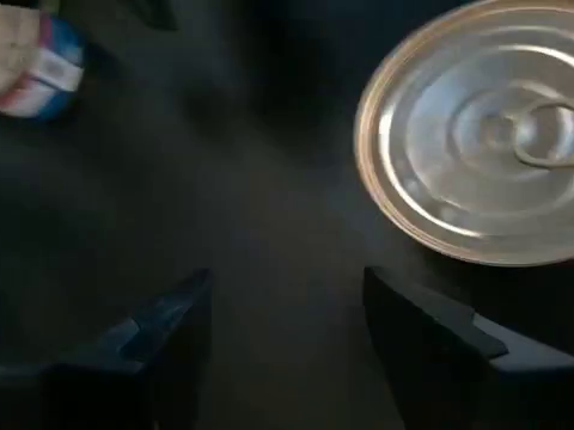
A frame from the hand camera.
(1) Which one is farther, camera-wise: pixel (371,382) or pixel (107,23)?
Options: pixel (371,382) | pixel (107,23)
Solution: pixel (107,23)
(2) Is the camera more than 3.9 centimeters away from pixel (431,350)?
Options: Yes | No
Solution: Yes
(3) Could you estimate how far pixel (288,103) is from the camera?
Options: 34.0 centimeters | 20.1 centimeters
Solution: 20.1 centimeters
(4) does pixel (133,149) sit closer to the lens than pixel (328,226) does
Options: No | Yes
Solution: No
